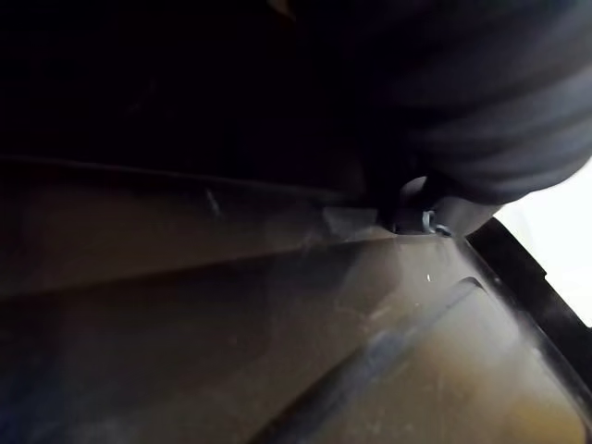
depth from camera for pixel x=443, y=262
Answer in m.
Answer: About 0.140 m.
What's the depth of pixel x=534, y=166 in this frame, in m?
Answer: Approximately 0.074 m.
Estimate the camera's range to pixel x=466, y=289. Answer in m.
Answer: Approximately 0.143 m.
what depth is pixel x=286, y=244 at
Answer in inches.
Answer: 3.4 in, roughly.
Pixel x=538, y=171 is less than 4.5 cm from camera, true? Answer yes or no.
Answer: No.
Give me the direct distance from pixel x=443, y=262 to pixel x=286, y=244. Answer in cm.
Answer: Around 9.1 cm.
